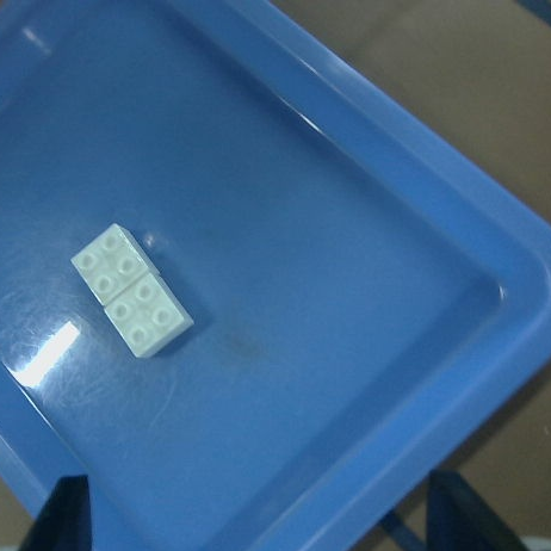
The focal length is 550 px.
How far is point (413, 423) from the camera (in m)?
0.251
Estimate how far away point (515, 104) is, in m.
0.277
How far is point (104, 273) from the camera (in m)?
0.290
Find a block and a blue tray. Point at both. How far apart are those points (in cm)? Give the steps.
Block: pixel (147, 315), depth ≈ 28.3 cm
Blue tray: pixel (372, 292), depth ≈ 27.8 cm
Offset across the image ≈ 11.5 cm
Depth offset = 28.3 - 27.8 = 0.5 cm
Straight-line distance = √(offset across the image² + depth offset²) = √(11.5² + 0.5²) = 11.5 cm
